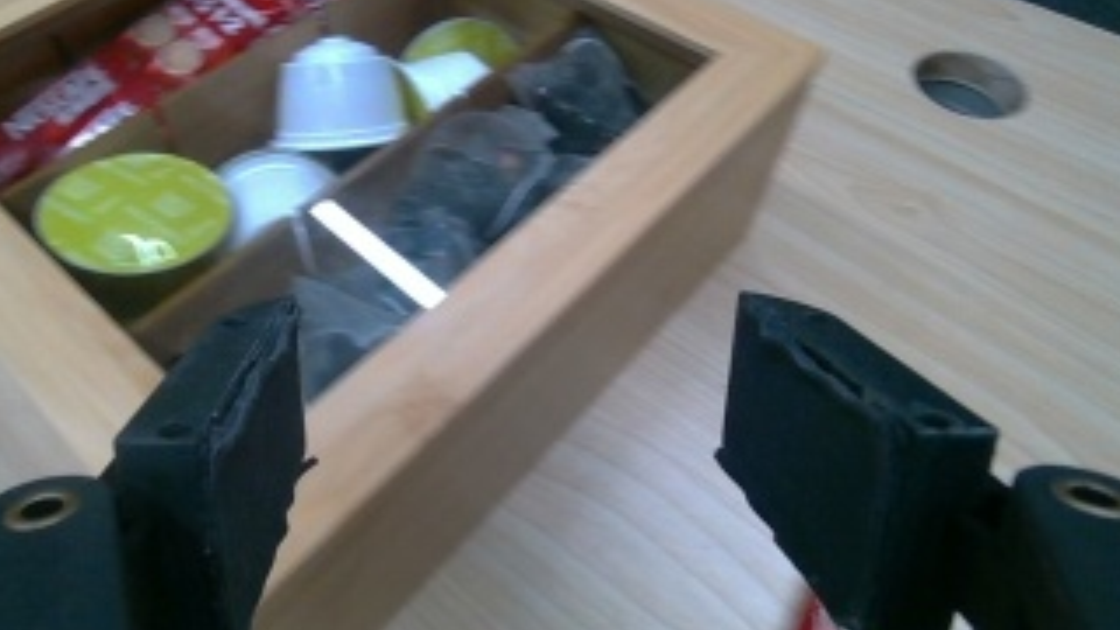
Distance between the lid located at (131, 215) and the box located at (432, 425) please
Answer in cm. The distance is about 11.5 cm.
